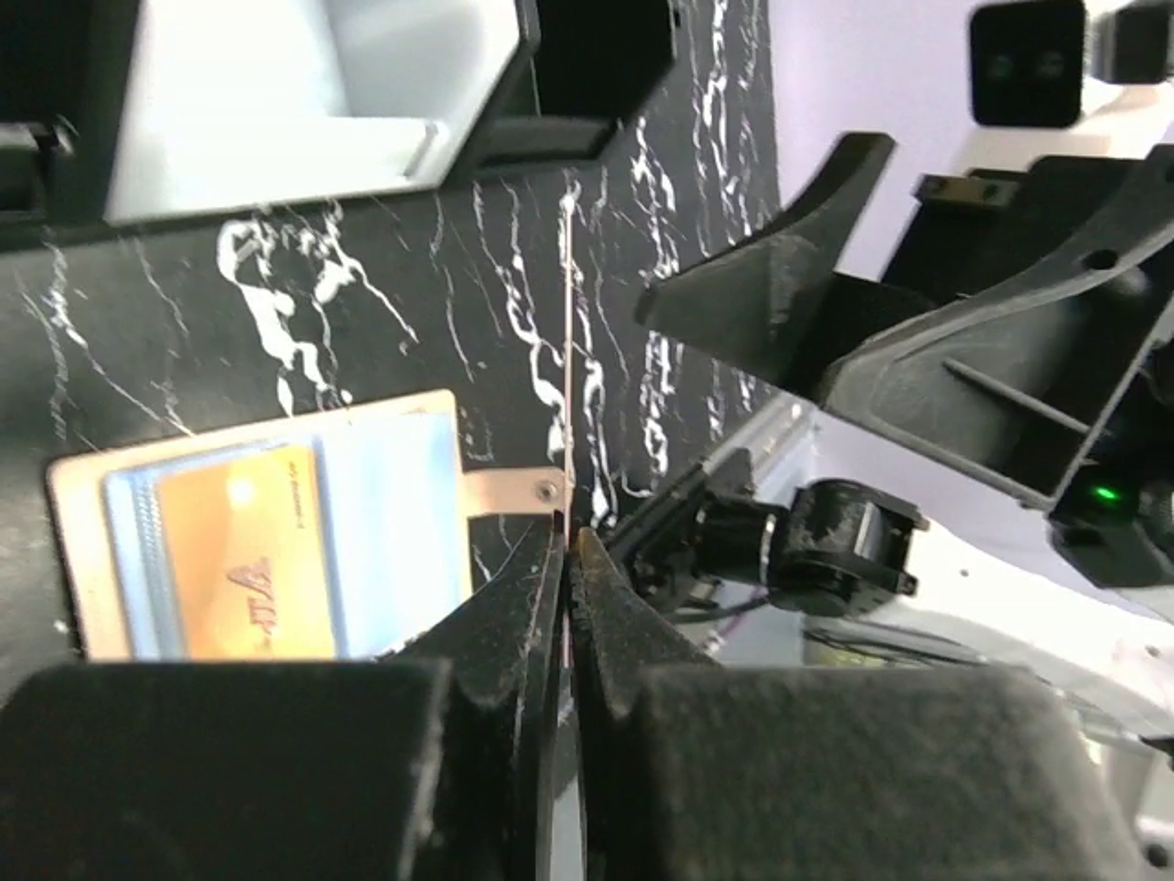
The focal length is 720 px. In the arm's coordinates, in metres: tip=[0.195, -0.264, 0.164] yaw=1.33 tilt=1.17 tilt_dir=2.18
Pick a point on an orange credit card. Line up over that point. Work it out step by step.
Orange credit card: pixel (243, 531)
Where the gripper would land: (197, 478)
Gap right in the picture ≈ 0.013 m
Gap up in the picture ≈ -0.020 m
Picture right, in the arm's axes = (cos(yaw), sin(yaw)) = (cos(1.33), sin(1.33)) = (0.238, 0.971)
Picture up, in the arm's axes = (-sin(yaw), cos(yaw)) = (-0.971, 0.238)
Move = gap right × picture right + gap up × picture up = 0.013 × (0.238, 0.971) + (-0.020) × (-0.971, 0.238) = (0.023, 0.008) m
New position = tip + move = (0.195, -0.264) + (0.023, 0.008) = (0.218, -0.256) m
Distance to move = √(0.023² + 0.008²) = 0.024 m
Lined up before moving (within 0.02 m)? 0.024 ≥ 0.02, so no
